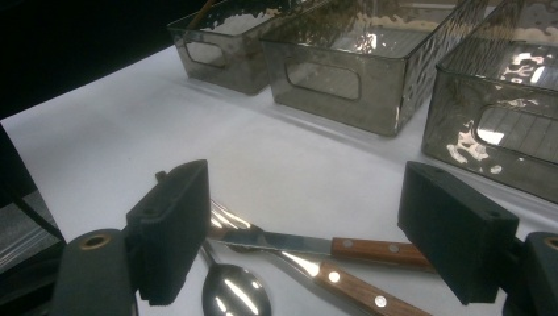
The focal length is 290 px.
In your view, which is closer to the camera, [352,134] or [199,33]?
[352,134]

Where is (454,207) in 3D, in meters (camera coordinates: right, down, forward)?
(0.046, 0.013, 0.074)

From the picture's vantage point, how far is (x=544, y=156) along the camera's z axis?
0.17 metres

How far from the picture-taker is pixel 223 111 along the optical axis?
1.140ft

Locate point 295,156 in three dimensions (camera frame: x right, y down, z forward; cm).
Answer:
(1.6, -0.3, 26.6)

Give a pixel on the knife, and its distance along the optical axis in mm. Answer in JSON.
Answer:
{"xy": [316, 245], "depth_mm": 184}

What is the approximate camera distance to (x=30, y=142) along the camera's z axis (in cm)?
36.9

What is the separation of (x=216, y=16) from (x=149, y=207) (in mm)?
452

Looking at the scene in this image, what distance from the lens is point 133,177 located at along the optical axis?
0.28m

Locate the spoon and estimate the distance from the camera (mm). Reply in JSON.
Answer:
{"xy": [236, 292], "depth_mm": 177}

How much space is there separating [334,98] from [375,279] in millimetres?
164

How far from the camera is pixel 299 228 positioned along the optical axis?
208 millimetres

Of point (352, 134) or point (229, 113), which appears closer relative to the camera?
point (352, 134)

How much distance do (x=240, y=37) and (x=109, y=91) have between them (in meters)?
0.26

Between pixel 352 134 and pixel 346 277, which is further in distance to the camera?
pixel 352 134

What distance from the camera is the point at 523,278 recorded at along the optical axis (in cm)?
6.1

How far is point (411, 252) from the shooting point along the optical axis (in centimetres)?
16.7

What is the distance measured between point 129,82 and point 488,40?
0.48m

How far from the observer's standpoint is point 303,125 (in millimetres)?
299
